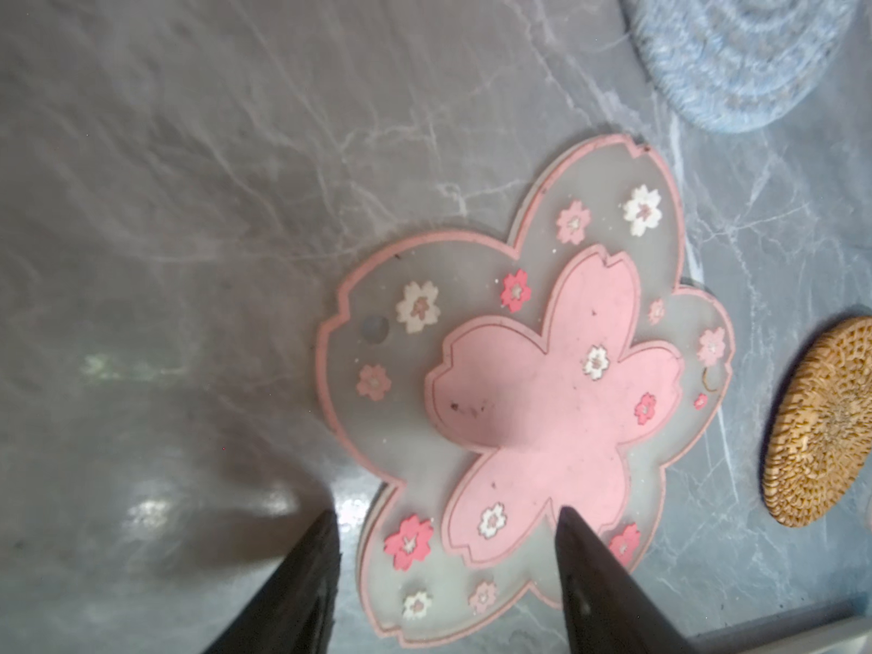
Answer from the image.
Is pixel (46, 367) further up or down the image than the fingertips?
up

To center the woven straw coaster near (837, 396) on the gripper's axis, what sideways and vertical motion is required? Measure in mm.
194 right, then 25 down

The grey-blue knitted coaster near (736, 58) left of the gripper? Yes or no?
no

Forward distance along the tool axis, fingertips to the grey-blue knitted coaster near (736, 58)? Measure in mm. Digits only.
68

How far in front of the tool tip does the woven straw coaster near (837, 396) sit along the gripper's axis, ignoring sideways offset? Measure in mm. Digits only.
82

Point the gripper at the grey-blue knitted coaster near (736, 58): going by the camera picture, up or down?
up

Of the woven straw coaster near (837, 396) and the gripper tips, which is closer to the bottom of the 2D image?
the gripper tips

